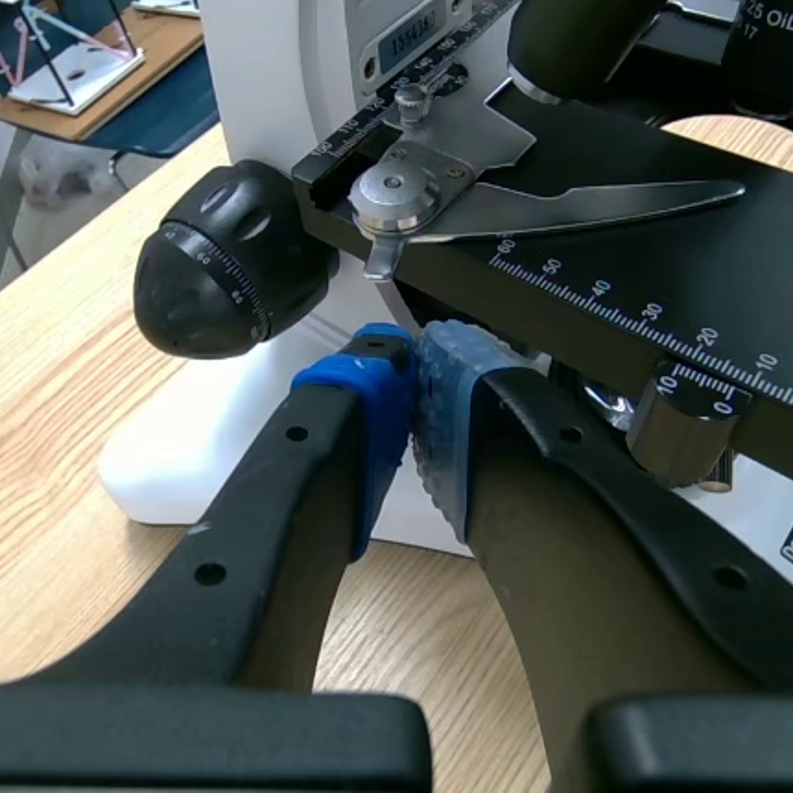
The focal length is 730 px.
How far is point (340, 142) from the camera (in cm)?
16.5
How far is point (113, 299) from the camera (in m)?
0.407
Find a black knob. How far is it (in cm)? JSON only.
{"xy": [220, 262], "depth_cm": 20.8}
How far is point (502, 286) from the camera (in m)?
0.138
